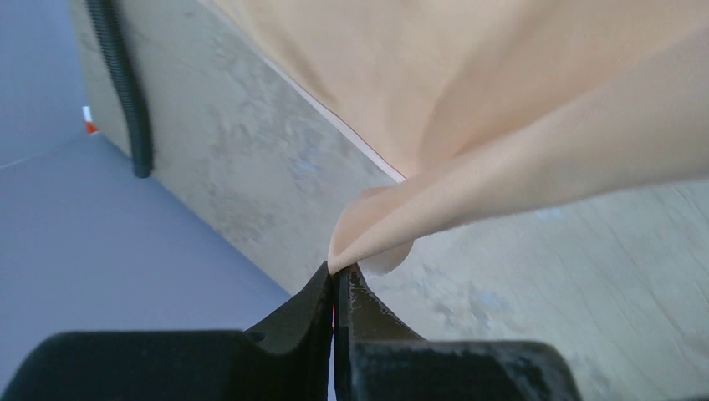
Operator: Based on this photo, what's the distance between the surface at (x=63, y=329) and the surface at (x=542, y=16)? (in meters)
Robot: 0.559 m
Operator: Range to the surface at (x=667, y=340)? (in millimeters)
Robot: About 249 mm from the camera.
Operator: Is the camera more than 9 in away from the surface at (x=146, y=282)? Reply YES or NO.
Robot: YES
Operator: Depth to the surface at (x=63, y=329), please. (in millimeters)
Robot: The depth is 418 mm.
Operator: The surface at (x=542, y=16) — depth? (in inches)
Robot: 7.4 in or so.
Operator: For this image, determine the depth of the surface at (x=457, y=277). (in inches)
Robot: It's 12.6 in away.
